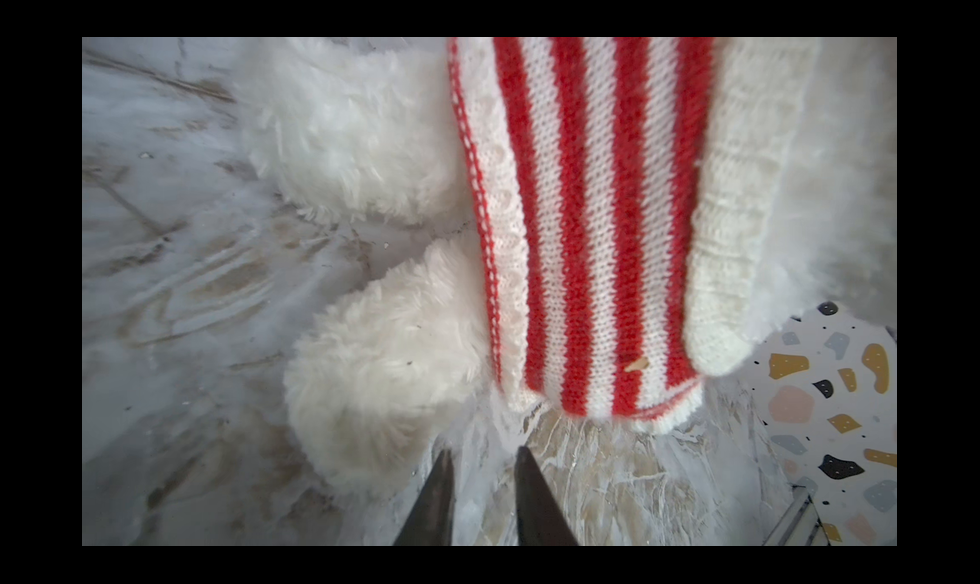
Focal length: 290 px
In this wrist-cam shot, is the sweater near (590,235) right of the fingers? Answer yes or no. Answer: Yes
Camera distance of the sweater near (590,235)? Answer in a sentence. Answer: The depth is 8.6 centimetres.
